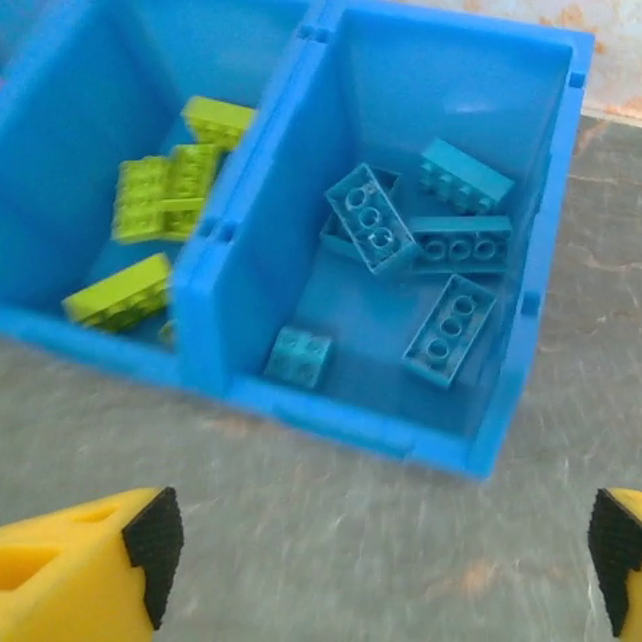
Q1. If you stuck a marker halfway between the lime green brick at 131,294 and the light-blue lego at 459,244, which side of the marker would the lime green brick at 131,294 be on, right or left?
A1. left

Q2. After swapping the light-blue lego at 459,244 with the lime green brick at 131,294, is the light-blue lego at 459,244 on the left or right side of the lime green brick at 131,294, as seen by the camera?
A2. left

Q3. Does a band rising from the image's bottom edge touch the light-blue lego at 459,244 before it touches the light blue lego at 440,347?
A3. no

Q4. To set a sponge in the same half of the image as the light blue lego at 440,347, should the robot put it in the left or right half?
A4. right

